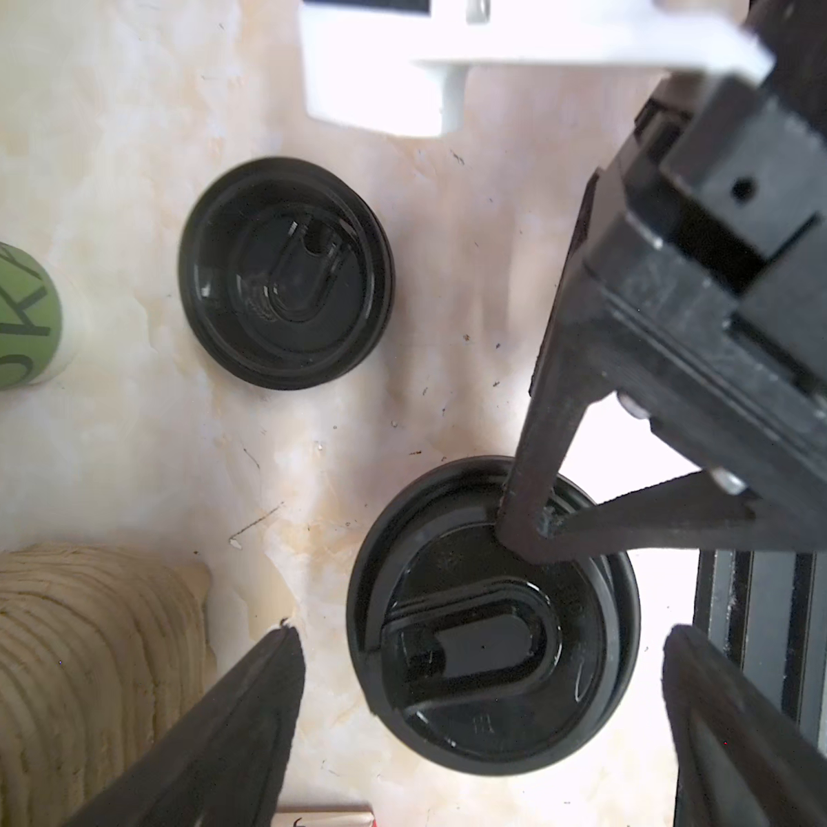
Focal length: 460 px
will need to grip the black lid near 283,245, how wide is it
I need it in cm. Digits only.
9.1
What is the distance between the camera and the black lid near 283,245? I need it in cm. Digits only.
21.3
